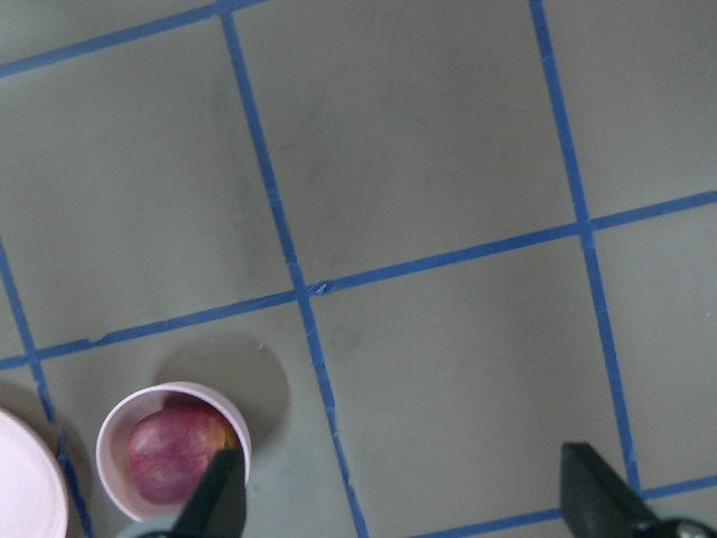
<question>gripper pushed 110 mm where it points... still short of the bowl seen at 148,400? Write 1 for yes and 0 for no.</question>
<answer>1</answer>
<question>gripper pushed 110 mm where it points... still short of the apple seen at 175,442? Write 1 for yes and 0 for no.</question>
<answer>1</answer>
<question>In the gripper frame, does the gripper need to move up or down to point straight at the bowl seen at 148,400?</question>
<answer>down</answer>
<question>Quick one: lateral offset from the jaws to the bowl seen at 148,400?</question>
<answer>left 18.7 cm</answer>
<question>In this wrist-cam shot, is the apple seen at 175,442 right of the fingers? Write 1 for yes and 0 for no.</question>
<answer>0</answer>
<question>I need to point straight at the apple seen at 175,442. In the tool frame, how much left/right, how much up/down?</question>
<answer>left 15.1 cm, then down 9.2 cm</answer>
